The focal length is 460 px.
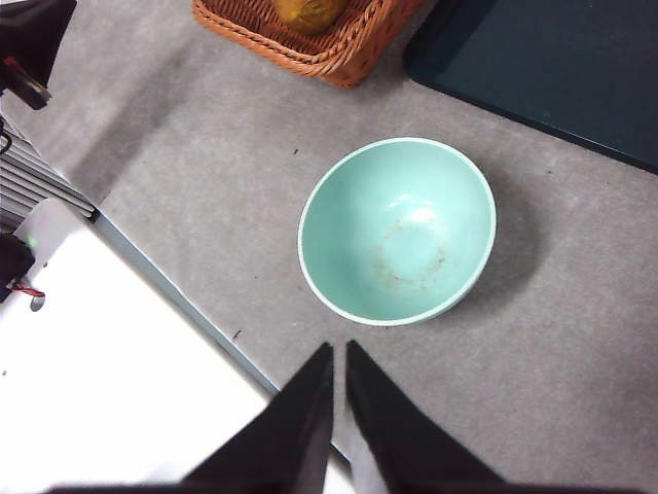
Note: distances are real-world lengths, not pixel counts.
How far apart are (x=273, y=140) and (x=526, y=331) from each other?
256 millimetres

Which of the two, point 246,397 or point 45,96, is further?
point 45,96

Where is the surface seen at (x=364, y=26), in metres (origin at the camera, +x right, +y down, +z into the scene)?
(0.019, -0.156, 0.331)

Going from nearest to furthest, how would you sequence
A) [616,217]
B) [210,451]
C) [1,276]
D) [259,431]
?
[259,431], [616,217], [210,451], [1,276]

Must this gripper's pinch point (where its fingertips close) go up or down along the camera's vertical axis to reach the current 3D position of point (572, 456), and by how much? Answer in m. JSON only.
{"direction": "down", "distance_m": 0.084}

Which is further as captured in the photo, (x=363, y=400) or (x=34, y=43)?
(x=34, y=43)

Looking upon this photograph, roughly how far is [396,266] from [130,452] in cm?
24.5

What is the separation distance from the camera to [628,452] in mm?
241

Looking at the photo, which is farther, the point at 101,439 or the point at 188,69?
the point at 188,69

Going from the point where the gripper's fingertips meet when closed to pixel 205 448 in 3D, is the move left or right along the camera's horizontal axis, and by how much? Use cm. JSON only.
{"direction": "left", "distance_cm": 9.4}

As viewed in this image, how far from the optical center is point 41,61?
0.364m

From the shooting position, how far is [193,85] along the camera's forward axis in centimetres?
47.3

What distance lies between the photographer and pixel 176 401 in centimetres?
35.2

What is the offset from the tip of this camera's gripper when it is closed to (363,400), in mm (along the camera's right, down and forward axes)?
(4, 0, -34)

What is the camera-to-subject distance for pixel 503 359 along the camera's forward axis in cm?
27.9

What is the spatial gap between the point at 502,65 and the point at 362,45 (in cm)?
10.5

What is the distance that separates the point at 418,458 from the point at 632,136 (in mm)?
296

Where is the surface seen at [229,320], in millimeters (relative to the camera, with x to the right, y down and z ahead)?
(-84, 58, 361)

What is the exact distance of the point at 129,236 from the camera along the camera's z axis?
43.4cm

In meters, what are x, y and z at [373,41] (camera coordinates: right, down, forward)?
(0.028, -0.155, 0.354)

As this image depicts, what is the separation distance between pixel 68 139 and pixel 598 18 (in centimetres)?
52.4

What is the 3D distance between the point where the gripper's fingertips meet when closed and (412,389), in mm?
186

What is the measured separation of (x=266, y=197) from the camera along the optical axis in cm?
38.9

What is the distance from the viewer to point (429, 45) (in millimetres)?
375

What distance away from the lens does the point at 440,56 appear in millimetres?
368

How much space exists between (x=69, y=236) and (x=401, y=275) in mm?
344

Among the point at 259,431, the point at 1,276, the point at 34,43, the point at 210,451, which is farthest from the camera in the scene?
the point at 1,276
